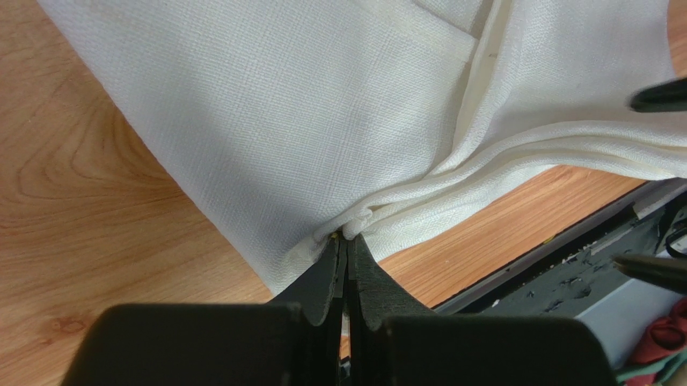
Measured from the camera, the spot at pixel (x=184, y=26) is 3.5 in away.
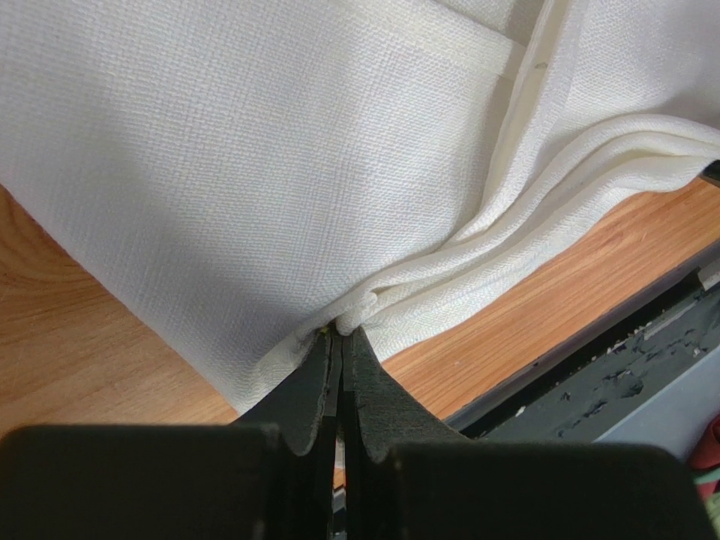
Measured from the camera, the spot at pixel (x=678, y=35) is 6.0 in away.
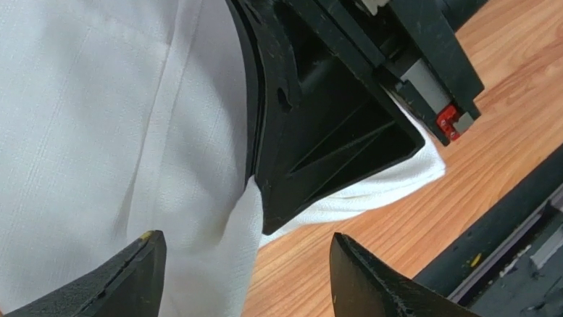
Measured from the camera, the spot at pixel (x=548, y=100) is 15.0 in away.
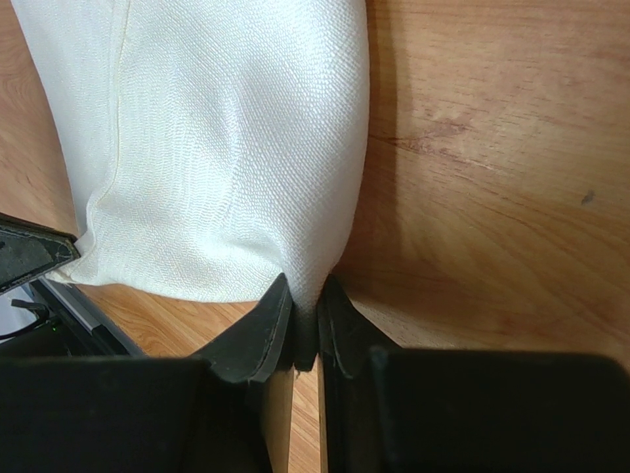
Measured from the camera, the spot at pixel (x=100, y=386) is 1.3 in away.
